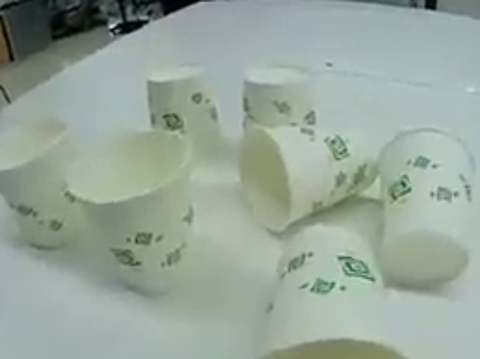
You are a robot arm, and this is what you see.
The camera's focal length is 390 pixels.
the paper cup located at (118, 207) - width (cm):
5.9
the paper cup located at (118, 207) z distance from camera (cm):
19.1
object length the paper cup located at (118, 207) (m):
0.099
